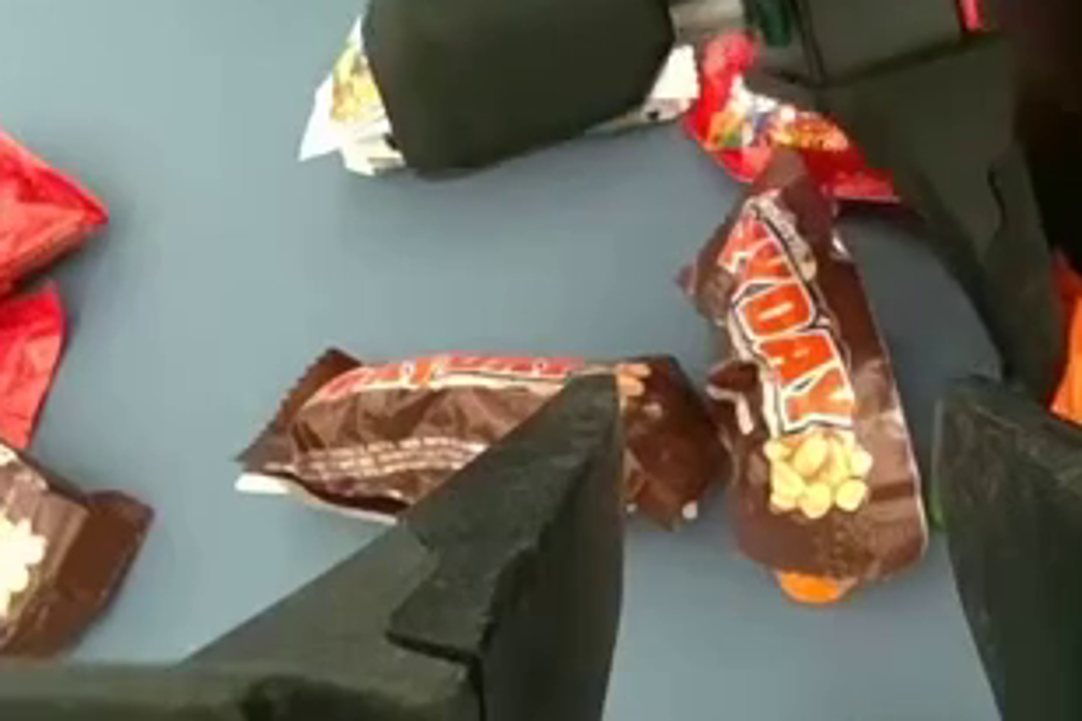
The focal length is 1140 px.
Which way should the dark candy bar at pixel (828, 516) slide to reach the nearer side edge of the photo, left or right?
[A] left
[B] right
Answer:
B
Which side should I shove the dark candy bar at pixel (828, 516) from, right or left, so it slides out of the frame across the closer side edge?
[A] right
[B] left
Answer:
B
